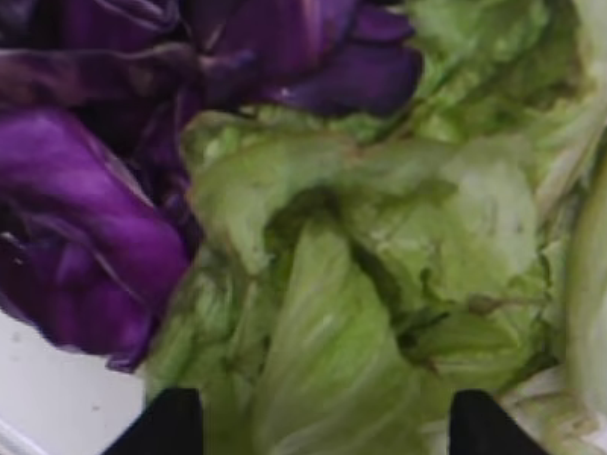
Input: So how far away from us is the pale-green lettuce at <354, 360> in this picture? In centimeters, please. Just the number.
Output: 11.8
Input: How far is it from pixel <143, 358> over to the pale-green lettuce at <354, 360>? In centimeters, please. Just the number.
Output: 5.6
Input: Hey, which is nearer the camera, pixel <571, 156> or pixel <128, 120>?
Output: pixel <571, 156>
